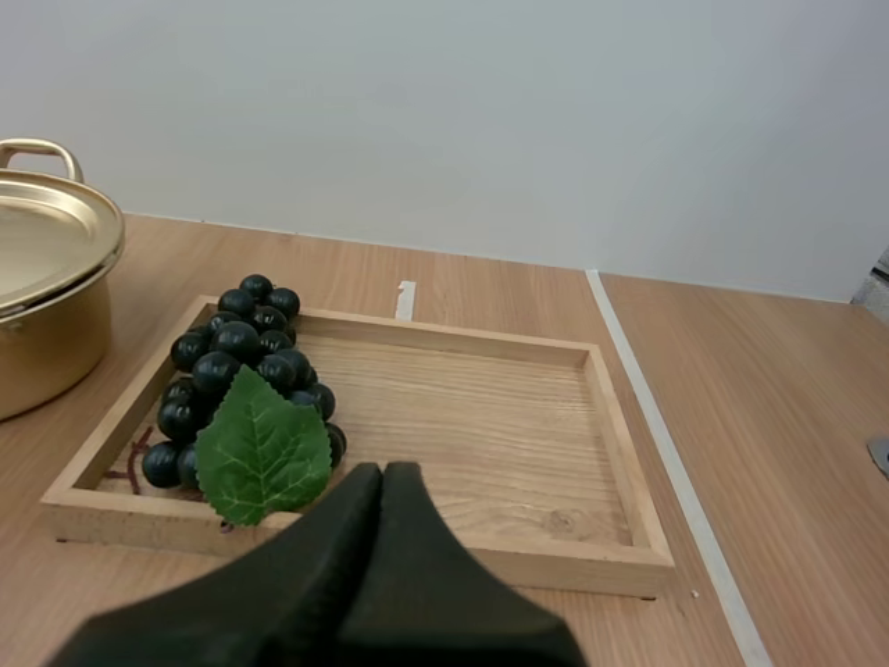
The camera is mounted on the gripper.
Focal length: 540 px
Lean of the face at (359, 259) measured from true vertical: 90 deg
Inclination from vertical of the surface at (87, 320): 12 deg
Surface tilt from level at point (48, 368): 77 deg
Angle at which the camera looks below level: 35 deg
